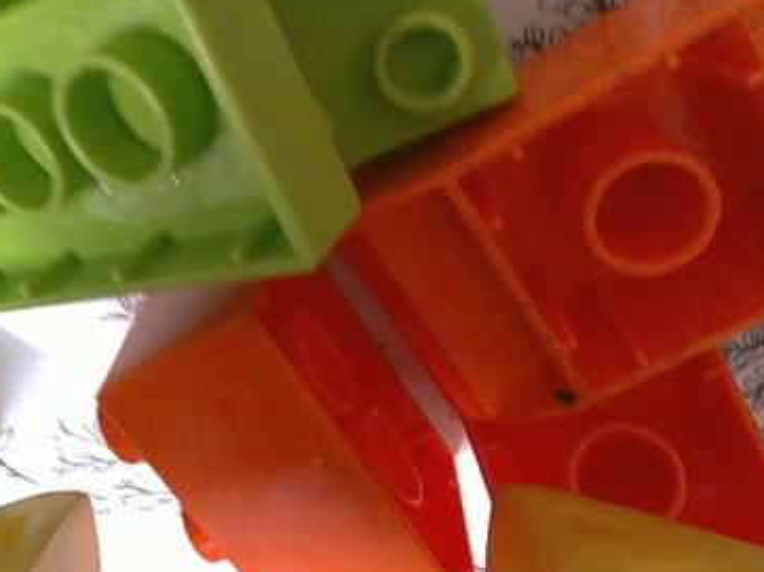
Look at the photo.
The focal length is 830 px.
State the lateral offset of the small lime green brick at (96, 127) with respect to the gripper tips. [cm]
left 1.8
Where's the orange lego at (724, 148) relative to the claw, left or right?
right
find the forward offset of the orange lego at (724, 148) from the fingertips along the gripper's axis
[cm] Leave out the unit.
1.1
